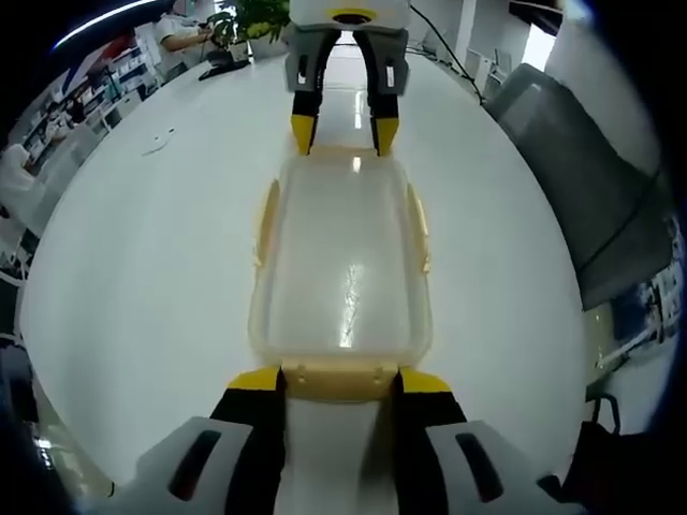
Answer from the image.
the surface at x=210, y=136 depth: 23.6 cm
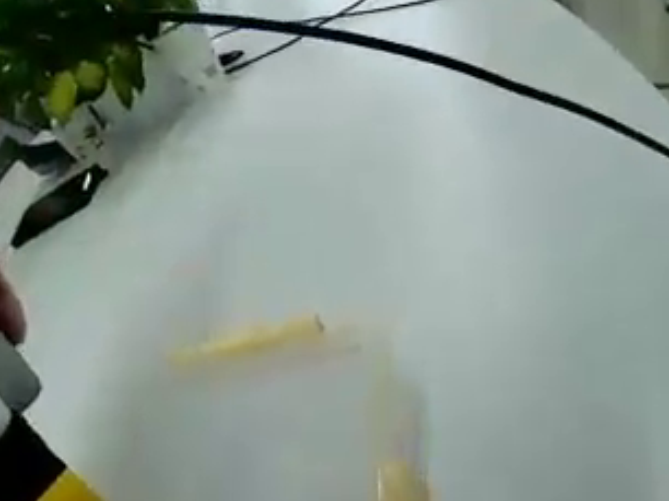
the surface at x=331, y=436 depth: 20.3 cm
